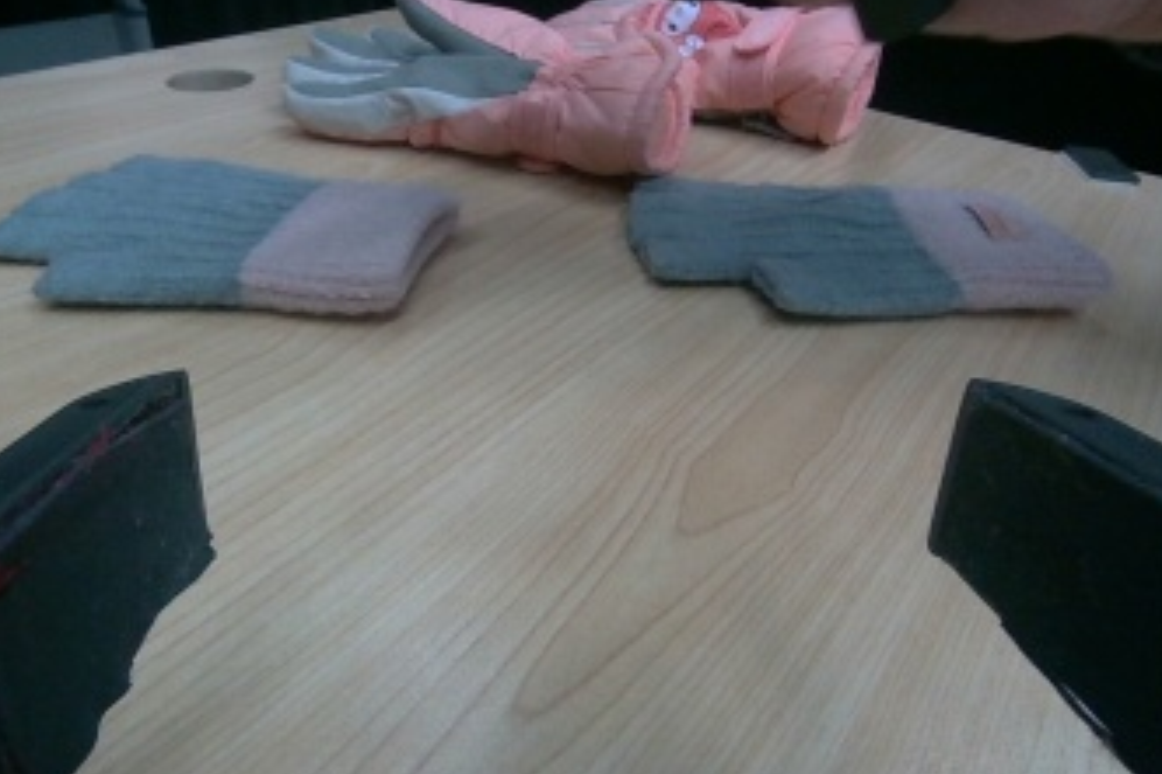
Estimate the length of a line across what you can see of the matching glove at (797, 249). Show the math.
Real size ~ 16.1 cm
Edges: (630, 243), (1099, 261)
Size in the image = sqrt((1099 - 630)**2 + (261 - 243)**2) = 469 px
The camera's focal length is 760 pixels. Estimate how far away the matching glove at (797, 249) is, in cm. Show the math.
Distance from the camera = focal length * real size / size in the image = 760 * 16.1 / 469 = 26.1 cm
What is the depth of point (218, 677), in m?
0.141
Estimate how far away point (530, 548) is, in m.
0.168
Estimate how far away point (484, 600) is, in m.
0.157
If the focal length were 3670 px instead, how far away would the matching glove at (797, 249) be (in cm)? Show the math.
Distance from the camera = focal length * real size / size in the image = 3670 * 16.1 / 469 = 126.0 cm
